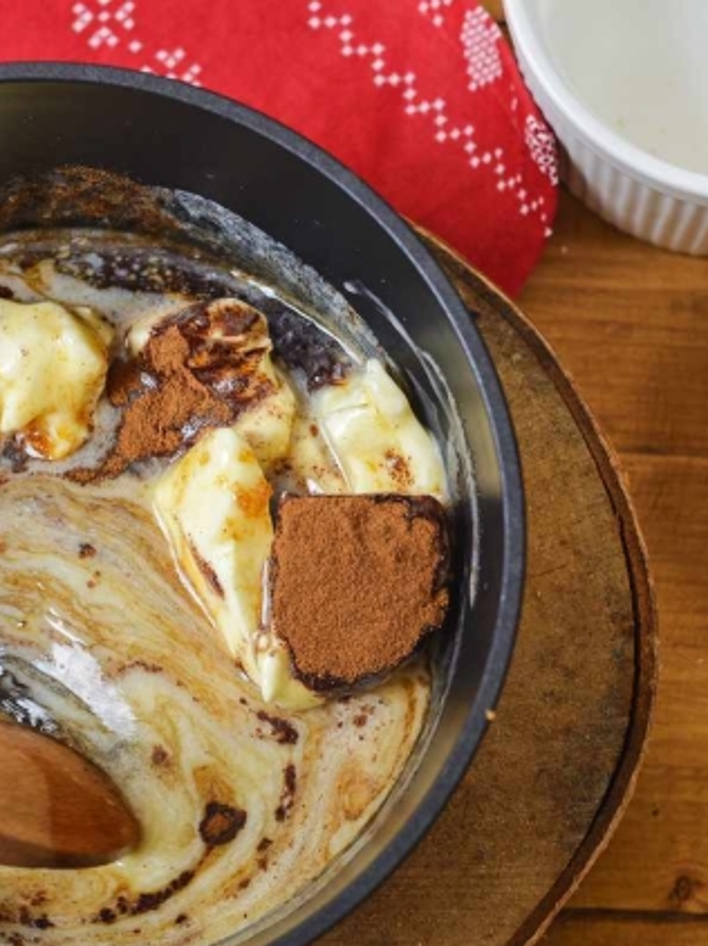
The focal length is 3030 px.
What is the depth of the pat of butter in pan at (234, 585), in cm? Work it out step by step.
Edges: (194, 443), (306, 708)
Physical span ≈ 6.3 cm
Apparent span = √((306 − 194)² + (708 − 443)²) = 288 px
Distance from the camera = focal length × physical span / apparent span = 3030 × 6.3 / 288 = 66.3 cm
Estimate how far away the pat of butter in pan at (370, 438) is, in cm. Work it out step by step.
Edges: (369, 359), (441, 499)
Physical span ≈ 3.5 cm
Apparent span = √((441 − 369)² + (499 − 359)²) = 157 px
Distance from the camera = focal length × physical span / apparent span = 3030 × 3.5 / 157 = 67.5 cm
